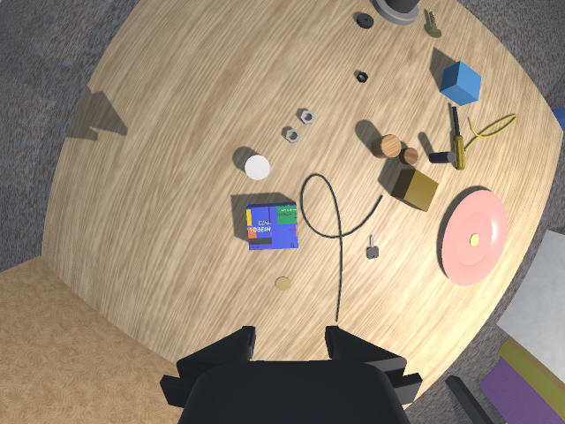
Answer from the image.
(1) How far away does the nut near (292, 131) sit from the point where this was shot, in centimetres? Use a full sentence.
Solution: The range from the camera to the nut near (292, 131) is 35.0 cm.
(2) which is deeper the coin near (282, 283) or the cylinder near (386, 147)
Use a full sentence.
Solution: Measured from the camera, the farther of the coin near (282, 283) and the cylinder near (386, 147) is the coin.
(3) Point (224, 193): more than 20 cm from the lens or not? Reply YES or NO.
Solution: YES.
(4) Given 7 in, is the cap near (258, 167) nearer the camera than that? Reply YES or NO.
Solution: NO.
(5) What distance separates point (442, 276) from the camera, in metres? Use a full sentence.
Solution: From the lens, point (442, 276) is about 0.398 m away.
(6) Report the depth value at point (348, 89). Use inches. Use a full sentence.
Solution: Point (348, 89) is at a depth of 13.7 in.
